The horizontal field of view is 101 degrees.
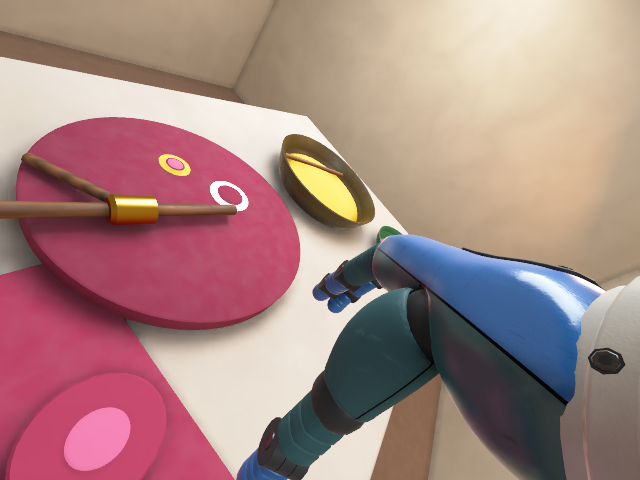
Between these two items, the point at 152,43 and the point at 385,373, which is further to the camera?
the point at 152,43

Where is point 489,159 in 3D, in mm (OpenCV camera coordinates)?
(1253, -595, 1952)

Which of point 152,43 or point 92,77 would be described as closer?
point 92,77

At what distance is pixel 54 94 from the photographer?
625 mm

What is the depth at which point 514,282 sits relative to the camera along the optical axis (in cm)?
6.1

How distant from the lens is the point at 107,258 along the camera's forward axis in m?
0.448

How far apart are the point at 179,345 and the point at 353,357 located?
50.2 centimetres

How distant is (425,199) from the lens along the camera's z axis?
2246 mm

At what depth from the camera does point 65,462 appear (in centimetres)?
31.2

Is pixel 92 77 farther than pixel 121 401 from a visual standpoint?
Yes

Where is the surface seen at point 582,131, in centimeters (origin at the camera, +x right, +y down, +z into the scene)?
(166.8, -68.9, 167.7)

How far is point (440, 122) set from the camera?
6.677ft

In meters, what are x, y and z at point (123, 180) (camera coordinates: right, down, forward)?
(-0.413, -0.125, 0.554)

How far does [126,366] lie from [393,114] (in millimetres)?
2339

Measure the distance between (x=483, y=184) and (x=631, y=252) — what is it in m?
0.981

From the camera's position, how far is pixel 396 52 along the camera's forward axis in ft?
6.706

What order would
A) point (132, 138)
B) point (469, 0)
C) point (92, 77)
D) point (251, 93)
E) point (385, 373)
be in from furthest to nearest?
point (251, 93)
point (469, 0)
point (92, 77)
point (132, 138)
point (385, 373)

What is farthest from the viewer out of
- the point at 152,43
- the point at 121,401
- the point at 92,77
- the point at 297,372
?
the point at 152,43

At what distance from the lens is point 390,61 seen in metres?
2.081

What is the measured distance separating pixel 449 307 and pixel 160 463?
1.635 ft

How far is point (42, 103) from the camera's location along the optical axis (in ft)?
1.942

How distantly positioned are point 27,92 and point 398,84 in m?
2.177

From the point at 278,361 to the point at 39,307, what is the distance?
0.412m
